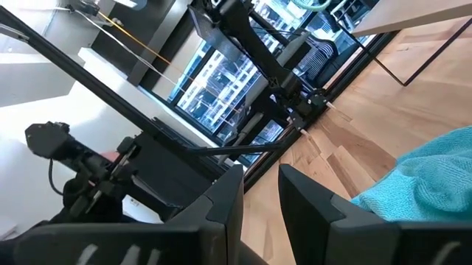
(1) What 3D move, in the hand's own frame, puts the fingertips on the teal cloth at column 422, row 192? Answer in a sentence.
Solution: Relative to the jaws and in their own frame, the teal cloth is 162 mm right, 76 mm down and 95 mm forward.
